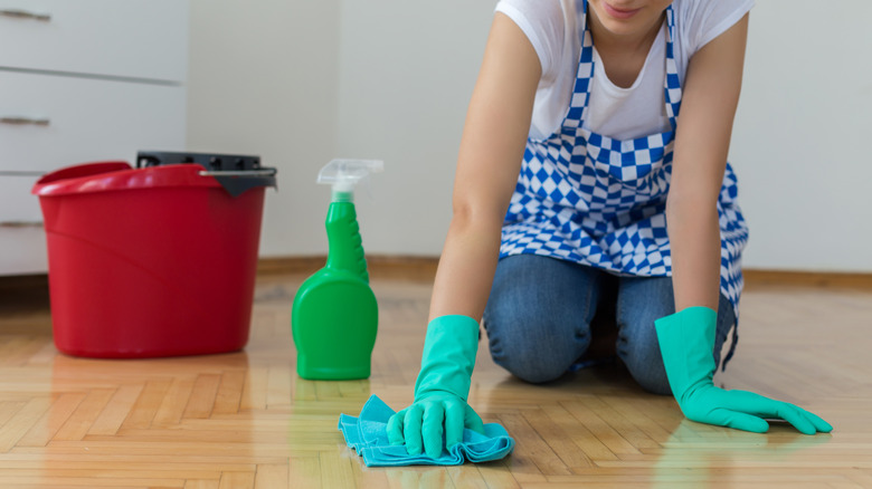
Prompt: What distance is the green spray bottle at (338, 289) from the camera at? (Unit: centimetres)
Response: around 177.4 cm

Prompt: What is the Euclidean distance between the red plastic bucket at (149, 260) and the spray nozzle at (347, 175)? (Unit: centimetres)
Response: around 30.3 cm

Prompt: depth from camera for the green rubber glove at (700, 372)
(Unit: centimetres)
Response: around 157.8 cm

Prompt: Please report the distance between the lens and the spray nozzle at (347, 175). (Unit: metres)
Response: around 1.801 m

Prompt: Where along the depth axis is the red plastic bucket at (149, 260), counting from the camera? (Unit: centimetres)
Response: around 186.3 cm

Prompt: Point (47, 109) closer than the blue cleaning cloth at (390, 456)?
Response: no

